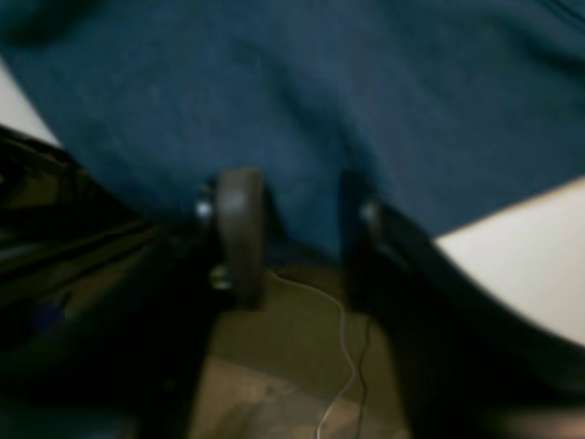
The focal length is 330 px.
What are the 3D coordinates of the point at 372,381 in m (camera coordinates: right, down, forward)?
(0.230, 0.469, 0.957)

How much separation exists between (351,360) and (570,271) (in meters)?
0.908

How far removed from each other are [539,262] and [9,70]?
7.47 inches

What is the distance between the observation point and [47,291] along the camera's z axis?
0.250m

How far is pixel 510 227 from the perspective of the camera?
11.8 cm

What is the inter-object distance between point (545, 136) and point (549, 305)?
63mm

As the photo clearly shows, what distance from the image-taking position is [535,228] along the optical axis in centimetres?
11.9

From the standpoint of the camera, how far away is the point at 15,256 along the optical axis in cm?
20.8

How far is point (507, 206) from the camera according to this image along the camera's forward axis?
0.383ft

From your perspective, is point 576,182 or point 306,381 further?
point 306,381

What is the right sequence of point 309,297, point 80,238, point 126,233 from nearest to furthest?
point 80,238 < point 126,233 < point 309,297

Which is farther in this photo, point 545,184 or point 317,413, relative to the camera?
point 317,413

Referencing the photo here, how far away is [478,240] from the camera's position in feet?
0.385

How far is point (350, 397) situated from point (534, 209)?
990 millimetres

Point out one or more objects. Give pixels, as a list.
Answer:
- thin cable [342,341]

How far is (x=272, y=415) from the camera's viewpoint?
95.1 centimetres

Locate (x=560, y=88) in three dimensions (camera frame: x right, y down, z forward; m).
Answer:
(0.093, -0.046, 0.113)

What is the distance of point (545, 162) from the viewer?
0.116m
